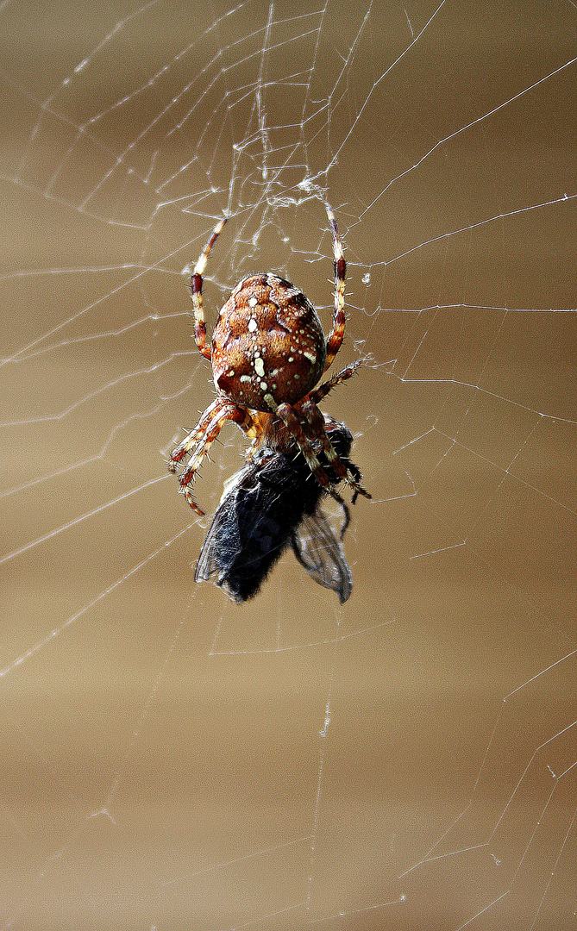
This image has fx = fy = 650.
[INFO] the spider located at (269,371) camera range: 0.051 m
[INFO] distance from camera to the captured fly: 0.051 m
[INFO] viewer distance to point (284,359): 0.051 m
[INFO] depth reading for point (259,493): 0.051 m
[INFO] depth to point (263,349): 0.051 m
